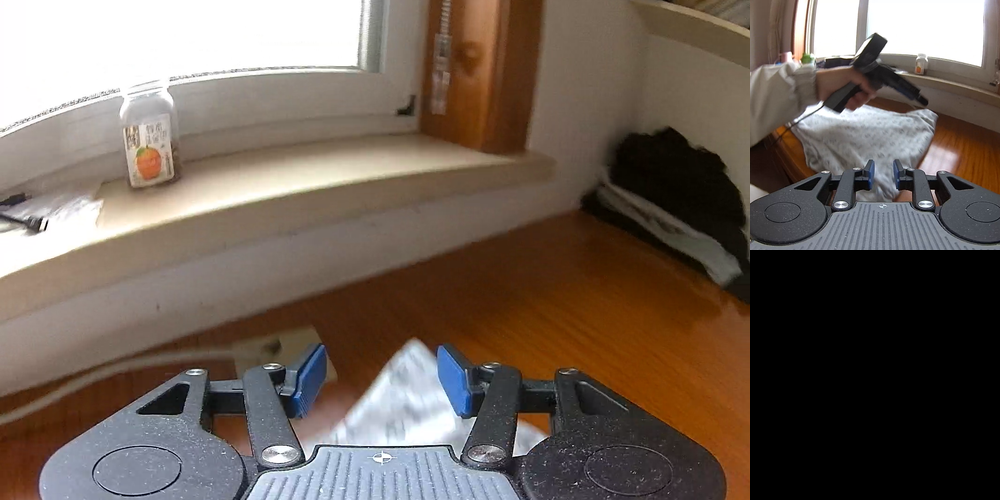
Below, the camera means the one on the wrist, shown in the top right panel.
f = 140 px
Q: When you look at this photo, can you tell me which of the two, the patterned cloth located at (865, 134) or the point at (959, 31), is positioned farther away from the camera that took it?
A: The point at (959, 31)
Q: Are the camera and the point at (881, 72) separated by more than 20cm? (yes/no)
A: Yes
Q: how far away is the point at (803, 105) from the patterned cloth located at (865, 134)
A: Approximately 14.5cm
